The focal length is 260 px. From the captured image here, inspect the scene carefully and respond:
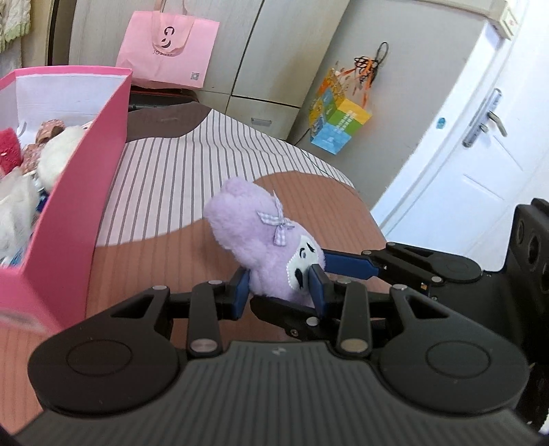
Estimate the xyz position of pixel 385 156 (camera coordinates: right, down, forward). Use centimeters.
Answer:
(31.6, -16.0, 68.7)

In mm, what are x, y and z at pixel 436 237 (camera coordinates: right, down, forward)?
(691, 112, 950)

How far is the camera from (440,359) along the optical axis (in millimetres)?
47

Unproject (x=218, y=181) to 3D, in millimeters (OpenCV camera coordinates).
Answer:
(-77, -40, 331)

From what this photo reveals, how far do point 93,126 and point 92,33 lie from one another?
86.9cm

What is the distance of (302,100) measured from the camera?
1.111 metres

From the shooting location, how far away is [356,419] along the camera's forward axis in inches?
1.39

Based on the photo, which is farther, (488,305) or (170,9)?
(170,9)

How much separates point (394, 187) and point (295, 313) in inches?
25.98

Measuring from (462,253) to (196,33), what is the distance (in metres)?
1.640

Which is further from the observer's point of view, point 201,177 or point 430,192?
point 430,192

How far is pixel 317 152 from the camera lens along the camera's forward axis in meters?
1.034

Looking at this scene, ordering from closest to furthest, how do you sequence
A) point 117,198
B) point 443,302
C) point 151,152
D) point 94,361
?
point 94,361 → point 443,302 → point 117,198 → point 151,152

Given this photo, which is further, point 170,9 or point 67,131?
point 170,9

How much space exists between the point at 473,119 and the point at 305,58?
2.370 feet

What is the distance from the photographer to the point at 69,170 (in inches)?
4.62

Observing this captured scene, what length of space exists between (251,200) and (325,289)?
0.071m

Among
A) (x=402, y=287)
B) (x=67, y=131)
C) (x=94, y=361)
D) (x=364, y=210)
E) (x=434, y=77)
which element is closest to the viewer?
(x=94, y=361)

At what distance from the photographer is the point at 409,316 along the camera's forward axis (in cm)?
6.9

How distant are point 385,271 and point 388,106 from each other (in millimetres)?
667

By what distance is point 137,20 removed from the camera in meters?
0.563

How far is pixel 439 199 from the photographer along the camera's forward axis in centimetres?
76.2

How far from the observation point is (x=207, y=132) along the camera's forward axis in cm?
44.0
